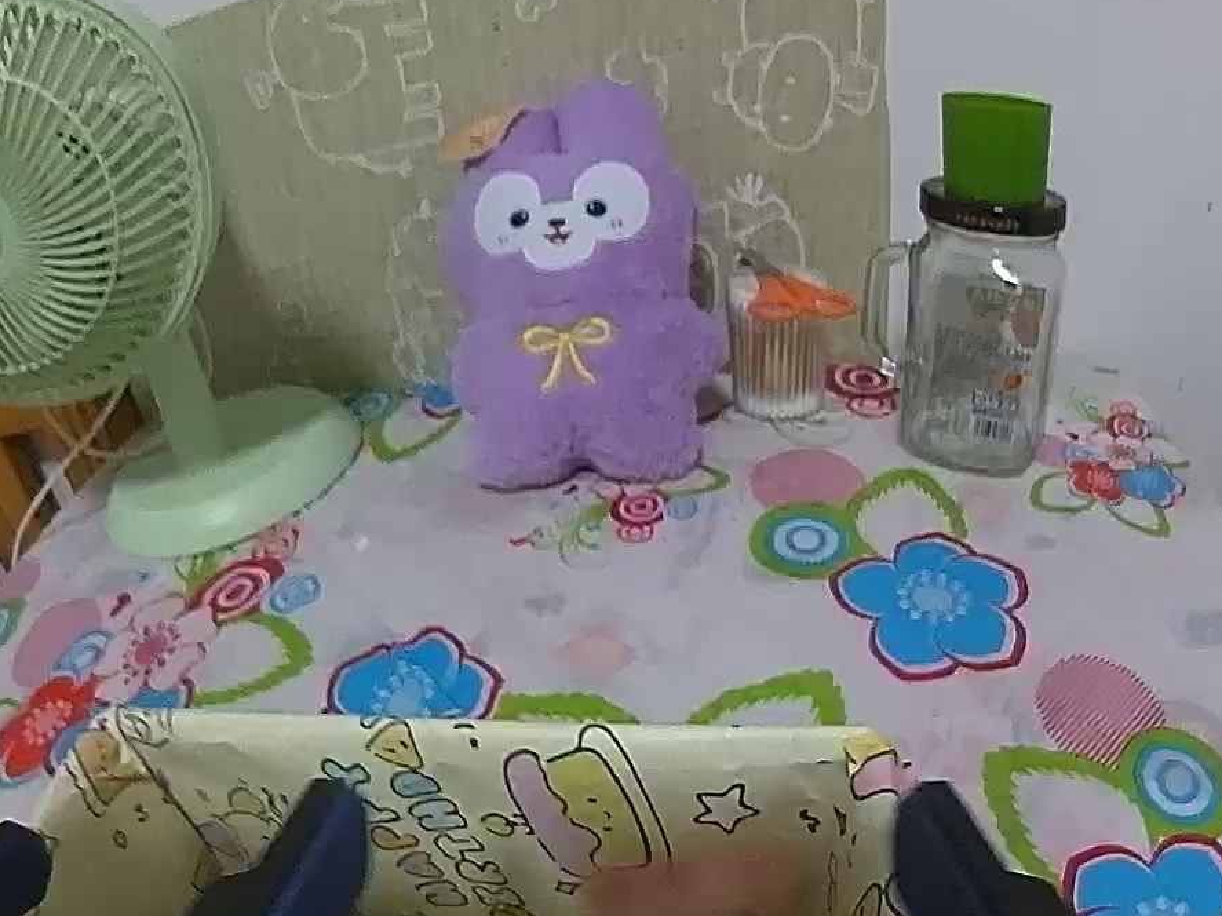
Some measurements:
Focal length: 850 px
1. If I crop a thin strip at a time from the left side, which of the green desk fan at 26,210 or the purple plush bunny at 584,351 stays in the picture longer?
the purple plush bunny
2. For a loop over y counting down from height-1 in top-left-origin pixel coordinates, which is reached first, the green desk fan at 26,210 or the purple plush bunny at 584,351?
the purple plush bunny
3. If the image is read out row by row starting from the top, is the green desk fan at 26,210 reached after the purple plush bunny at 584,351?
no
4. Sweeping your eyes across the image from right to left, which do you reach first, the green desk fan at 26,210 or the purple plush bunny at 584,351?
the purple plush bunny
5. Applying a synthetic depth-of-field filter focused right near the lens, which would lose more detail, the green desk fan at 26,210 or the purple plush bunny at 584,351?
the purple plush bunny
